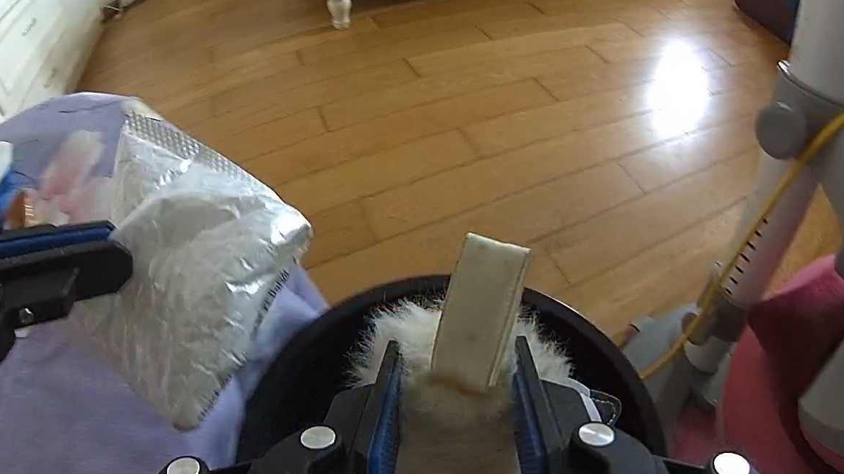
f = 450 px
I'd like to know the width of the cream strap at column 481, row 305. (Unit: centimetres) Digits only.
1.6

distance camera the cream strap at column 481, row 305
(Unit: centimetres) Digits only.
10.0

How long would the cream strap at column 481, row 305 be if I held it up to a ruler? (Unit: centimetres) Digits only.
3.5

